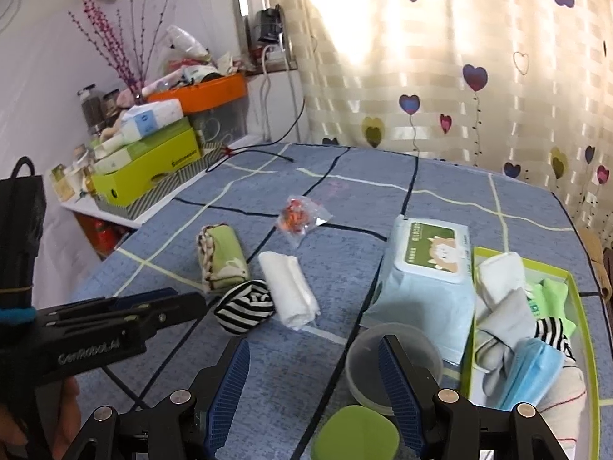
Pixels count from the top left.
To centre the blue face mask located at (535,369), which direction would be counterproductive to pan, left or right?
left

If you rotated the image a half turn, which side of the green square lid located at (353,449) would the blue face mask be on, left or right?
left

